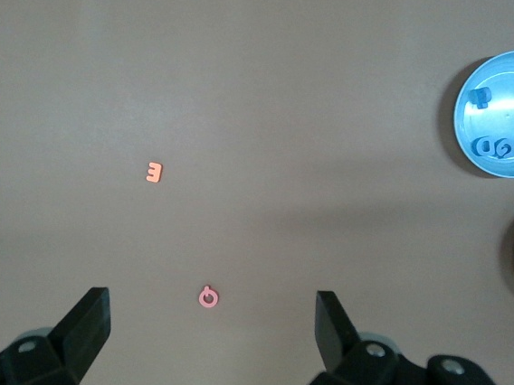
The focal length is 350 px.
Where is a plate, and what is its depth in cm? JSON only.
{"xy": [489, 103], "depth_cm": 56.3}
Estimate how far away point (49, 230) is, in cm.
61.3
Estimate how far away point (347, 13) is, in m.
0.56
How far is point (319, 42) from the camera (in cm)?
56.8
